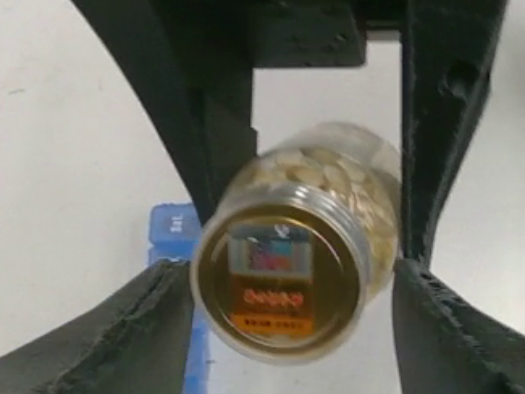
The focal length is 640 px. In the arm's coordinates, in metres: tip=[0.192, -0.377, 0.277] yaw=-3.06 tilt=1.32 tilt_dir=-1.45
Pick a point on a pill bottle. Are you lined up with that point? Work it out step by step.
Pill bottle: pixel (294, 255)
Where the gripper would land if lowered vertically: (290, 275)
Error right in the image ~ 0.003 m
Error up in the image ~ 0.000 m
Image right, in the arm's axes = (cos(yaw), sin(yaw)) = (cos(-3.06), sin(-3.06)) = (-0.997, -0.082)
Image up, in the arm's axes = (-sin(yaw), cos(yaw)) = (0.082, -0.997)
Move = error right * image right + error up * image up = 0.003 * (-0.997, -0.082) + 0.000 * (0.082, -0.997) = (-0.003, 0.000) m
New position = tip + move = (0.192, -0.377) + (-0.003, 0.000) = (0.189, -0.377) m
Length of the move = sqrt((-0.003)**2 + 0.000**2) = 0.003 m
Lined up (within 0.02 m)? 0.003 < 0.02, so yes
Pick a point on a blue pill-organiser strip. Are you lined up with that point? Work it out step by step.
Blue pill-organiser strip: pixel (176, 228)
Where the gripper would land if lowered vertically: (290, 275)
Error right in the image ~ -0.106 m
Error up in the image ~ 0.108 m
Image right, in the arm's axes = (cos(yaw), sin(yaw)) = (cos(-3.06), sin(-3.06)) = (-0.997, -0.082)
Image up, in the arm's axes = (-sin(yaw), cos(yaw)) = (0.082, -0.997)
Move = error right * image right + error up * image up = -0.106 * (-0.997, -0.082) + 0.108 * (0.082, -0.997) = (0.115, -0.099) m
New position = tip + move = (0.192, -0.377) + (0.115, -0.099) = (0.307, -0.476) m
Length of the move = sqrt(0.115**2 + (-0.099)**2) = 0.152 m
Lined up (within 0.02 m)? 0.152 >= 0.02, so no
